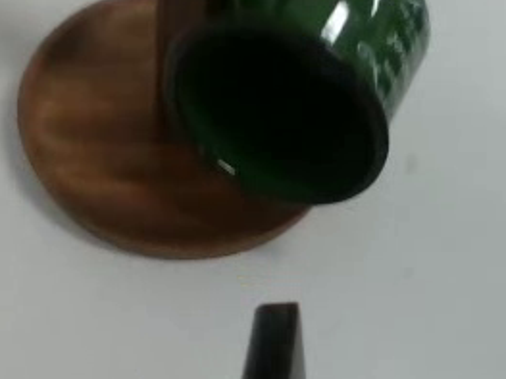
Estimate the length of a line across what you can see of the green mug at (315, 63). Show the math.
True size ≈ 7.5 cm
Edges: (216, 18), (399, 102)
Size in pixels = √((399 − 216)² + (102 − 18)²) = 201 px
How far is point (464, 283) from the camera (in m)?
0.537
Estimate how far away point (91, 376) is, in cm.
47.9
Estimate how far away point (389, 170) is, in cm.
56.3
